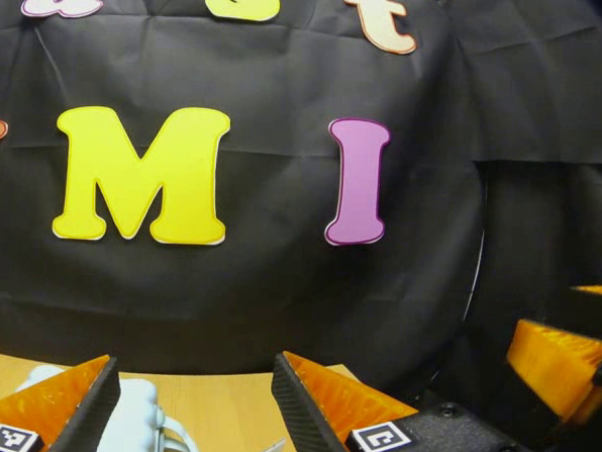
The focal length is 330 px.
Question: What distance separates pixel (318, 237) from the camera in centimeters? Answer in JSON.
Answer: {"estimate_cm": 64.3}

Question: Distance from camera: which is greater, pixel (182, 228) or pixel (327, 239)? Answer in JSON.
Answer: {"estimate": "pixel (327, 239)"}

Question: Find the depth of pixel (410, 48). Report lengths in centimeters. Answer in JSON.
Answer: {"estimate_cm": 72.9}

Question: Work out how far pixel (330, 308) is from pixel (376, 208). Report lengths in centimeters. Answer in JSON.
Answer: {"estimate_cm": 25.8}

